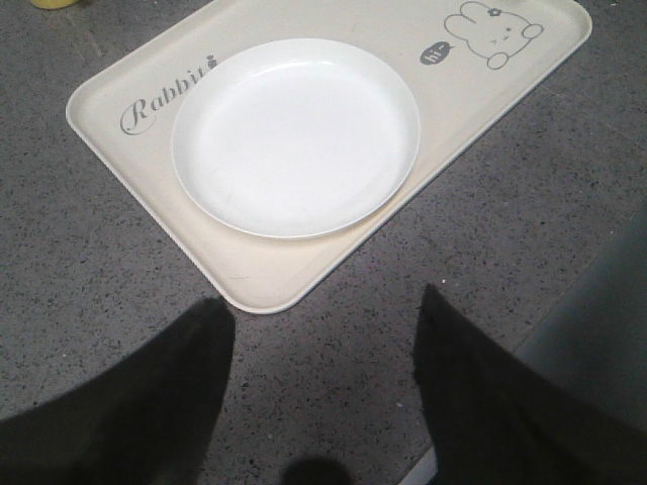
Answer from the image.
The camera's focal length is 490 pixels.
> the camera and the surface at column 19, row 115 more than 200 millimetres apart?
yes
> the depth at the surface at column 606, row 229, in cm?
about 33.4 centimetres
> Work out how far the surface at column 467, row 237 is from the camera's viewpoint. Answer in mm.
about 338 millimetres
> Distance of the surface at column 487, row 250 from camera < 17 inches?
yes
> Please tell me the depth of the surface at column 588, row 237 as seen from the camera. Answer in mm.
about 332 millimetres
